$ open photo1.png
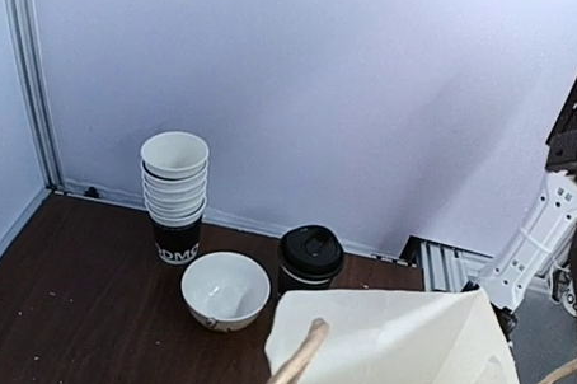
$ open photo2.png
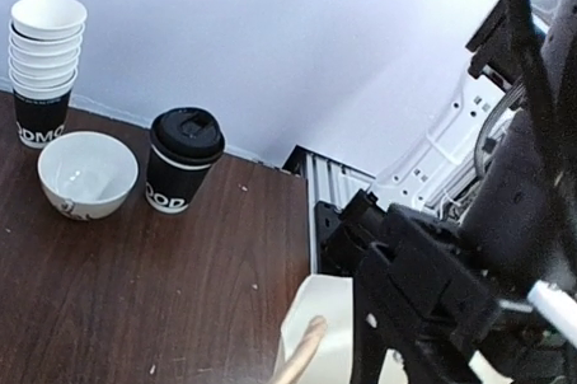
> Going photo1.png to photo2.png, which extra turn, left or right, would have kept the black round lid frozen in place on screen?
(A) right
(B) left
(B) left
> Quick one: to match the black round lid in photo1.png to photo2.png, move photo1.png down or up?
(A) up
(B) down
(A) up
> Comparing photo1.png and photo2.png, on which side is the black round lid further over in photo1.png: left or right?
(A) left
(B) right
(B) right
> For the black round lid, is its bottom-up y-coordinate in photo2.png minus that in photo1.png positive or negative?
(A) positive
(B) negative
(A) positive
